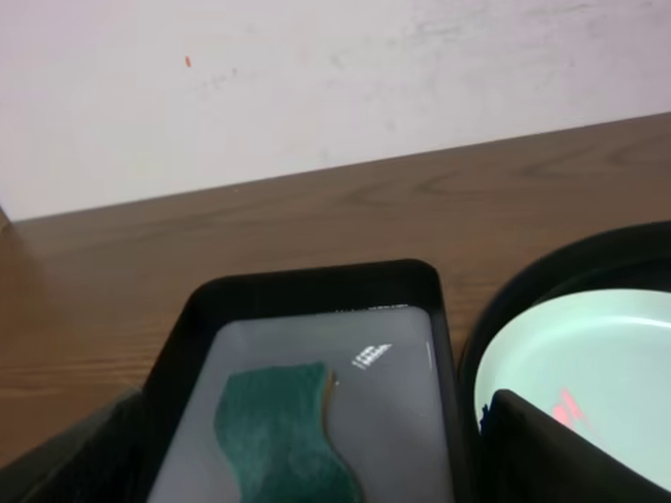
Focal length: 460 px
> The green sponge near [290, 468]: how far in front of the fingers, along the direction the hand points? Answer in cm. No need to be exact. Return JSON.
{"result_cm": 8}
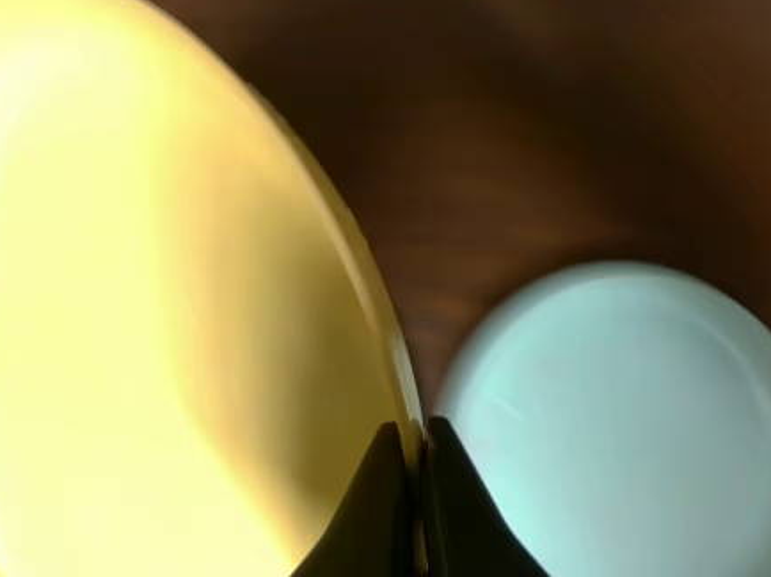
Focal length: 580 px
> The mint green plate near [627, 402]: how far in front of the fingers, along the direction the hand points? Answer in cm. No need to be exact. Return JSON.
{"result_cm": 16}
